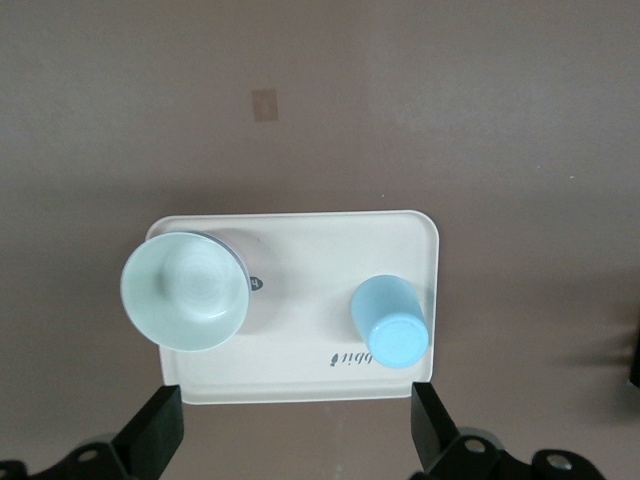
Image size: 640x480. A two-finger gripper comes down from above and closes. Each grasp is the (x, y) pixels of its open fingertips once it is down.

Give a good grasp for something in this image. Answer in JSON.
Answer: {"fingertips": [[352, 338], [430, 305]]}

